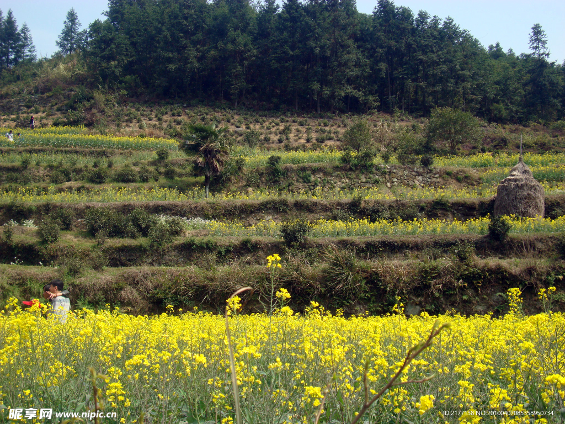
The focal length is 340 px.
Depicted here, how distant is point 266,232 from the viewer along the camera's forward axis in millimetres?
12922

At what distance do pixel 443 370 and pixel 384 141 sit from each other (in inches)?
992

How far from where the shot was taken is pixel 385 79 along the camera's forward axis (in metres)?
42.8

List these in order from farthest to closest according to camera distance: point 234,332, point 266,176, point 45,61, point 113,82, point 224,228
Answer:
point 45,61 → point 113,82 → point 266,176 → point 224,228 → point 234,332

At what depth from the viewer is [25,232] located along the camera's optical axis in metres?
13.5

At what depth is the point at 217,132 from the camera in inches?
656

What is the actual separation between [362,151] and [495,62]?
3838 cm

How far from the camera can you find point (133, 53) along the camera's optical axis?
43156mm

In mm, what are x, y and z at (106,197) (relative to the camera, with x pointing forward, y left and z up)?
(15812, 8090, 671)

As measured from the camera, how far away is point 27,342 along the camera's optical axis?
3.22m

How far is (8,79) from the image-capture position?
44.8 metres

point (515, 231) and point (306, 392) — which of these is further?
point (515, 231)

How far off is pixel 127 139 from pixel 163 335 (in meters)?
23.0

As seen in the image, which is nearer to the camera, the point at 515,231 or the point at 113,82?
the point at 515,231

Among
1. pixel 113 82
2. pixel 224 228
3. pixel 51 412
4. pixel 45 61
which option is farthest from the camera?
pixel 45 61

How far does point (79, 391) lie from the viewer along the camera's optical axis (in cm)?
276

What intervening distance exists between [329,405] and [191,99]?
44013 mm

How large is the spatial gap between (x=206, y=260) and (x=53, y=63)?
173ft

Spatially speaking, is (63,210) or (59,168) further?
(59,168)

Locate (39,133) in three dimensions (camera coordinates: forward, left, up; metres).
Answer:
(25.23, 17.80, 5.72)

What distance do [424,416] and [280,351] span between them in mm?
1280

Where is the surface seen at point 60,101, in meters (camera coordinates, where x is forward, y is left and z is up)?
(37.81, 24.37, 12.14)

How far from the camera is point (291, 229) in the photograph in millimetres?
11594
